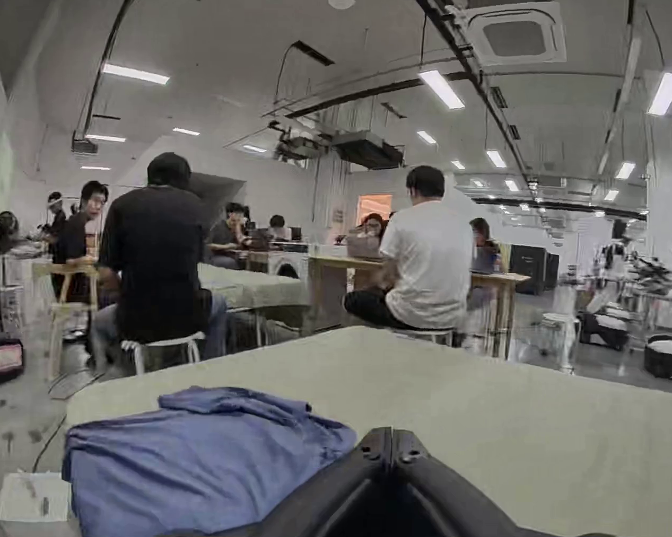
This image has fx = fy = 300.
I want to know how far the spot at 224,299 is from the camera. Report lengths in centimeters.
162.9
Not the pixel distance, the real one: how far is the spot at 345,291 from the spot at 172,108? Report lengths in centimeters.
678.7
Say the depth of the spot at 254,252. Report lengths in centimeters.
334.9
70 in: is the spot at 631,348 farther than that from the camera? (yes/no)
Yes.
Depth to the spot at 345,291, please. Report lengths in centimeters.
313.9
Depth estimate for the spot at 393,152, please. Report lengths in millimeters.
7119
